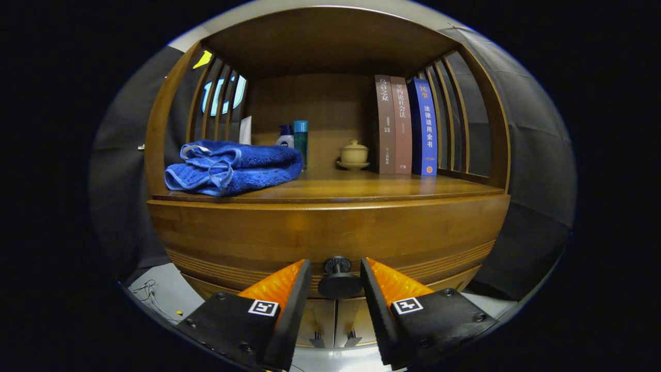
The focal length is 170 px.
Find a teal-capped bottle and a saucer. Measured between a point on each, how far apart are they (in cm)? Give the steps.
Teal-capped bottle: pixel (300, 142), depth ≈ 39.9 cm
Saucer: pixel (353, 166), depth ≈ 40.5 cm
Difference across the image ≈ 14.8 cm
Depth difference = 40.5 - 39.9 = 0.6 cm
Straight-line distance = √(difference across the image² + depth difference²) = √(14.8² + 0.6²) = 14.8 cm
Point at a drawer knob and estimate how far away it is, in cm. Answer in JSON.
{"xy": [338, 281], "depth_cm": 12.2}
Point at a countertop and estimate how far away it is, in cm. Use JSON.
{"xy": [362, 188], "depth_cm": 20.0}
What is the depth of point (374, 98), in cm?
32.6
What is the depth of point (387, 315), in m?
0.06
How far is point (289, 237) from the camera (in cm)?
15.0
